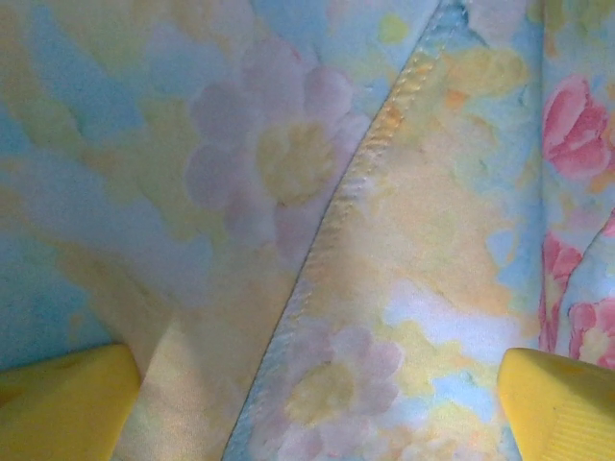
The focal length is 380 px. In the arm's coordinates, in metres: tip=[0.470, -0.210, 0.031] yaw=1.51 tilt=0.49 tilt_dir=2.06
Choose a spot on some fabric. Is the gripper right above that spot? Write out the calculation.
Fabric: at (180, 134)
Spot straight below the gripper: (295, 345)
Error right in the image ≈ -0.025 m
Error up in the image ≈ 0.057 m
Image right, in the arm's axes = (cos(yaw), sin(yaw)) = (cos(1.51), sin(1.51)) = (0.061, 0.998)
Image up, in the arm's axes = (-sin(yaw), cos(yaw)) = (-0.998, 0.061)
Move = error right * image right + error up * image up = -0.025 * (0.061, 0.998) + 0.057 * (-0.998, 0.061) = (-0.058, -0.021) m
Target = tip + move = (0.470, -0.210) + (-0.058, -0.021) = (0.412, -0.231) m
Length of the move = sqrt((-0.058)^2 + (-0.021)^2) = 0.062 m
Lined up (within 0.02 m)? 0.062 >= 0.02, so no
